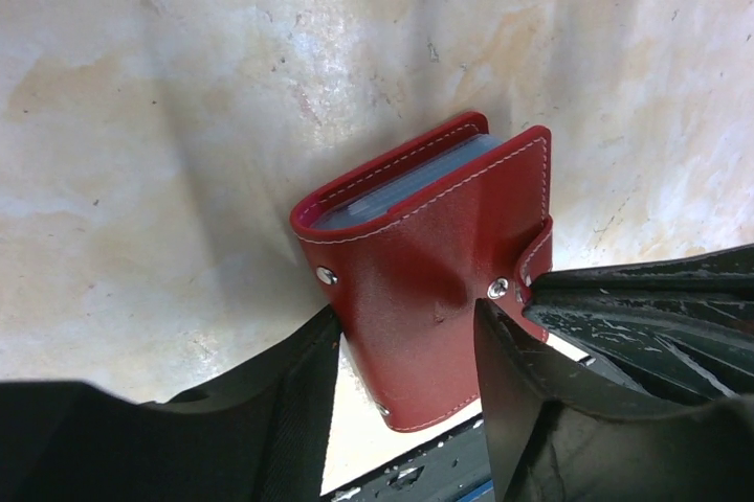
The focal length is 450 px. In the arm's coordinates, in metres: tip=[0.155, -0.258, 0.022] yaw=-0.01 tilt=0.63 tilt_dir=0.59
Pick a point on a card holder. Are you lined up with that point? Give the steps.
Card holder: at (418, 261)
Spot straight below the gripper: (408, 309)
Error right in the image ≈ -0.002 m
Error up in the image ≈ 0.024 m
Image right, in the arm's axes = (cos(yaw), sin(yaw)) = (cos(-0.01), sin(-0.01)) = (1.000, -0.010)
Image up, in the arm's axes = (-sin(yaw), cos(yaw)) = (0.010, 1.000)
Move = error right × image right + error up × image up = -0.002 × (1.000, -0.010) + 0.024 × (0.010, 1.000) = (-0.002, 0.024) m
New position = tip + move = (0.155, -0.258) + (-0.002, 0.024) = (0.153, -0.234) m
Length of the move = √((-0.002)² + 0.024²) = 0.024 m
Lined up (within 0.02 m)? 0.024 ≥ 0.02, so no
